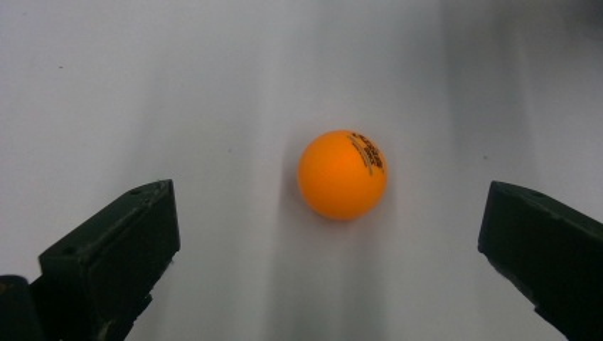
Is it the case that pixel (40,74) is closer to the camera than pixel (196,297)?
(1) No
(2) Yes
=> 1
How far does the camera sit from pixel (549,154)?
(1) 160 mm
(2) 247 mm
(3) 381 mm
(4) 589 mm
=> 1
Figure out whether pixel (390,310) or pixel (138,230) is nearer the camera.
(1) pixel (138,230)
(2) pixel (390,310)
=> 1
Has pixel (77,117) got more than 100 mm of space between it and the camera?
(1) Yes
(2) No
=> 1
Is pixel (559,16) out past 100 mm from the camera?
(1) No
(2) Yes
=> 2
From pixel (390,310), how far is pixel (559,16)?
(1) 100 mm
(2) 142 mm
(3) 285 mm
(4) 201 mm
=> 4
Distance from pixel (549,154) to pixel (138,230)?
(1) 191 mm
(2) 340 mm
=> 1
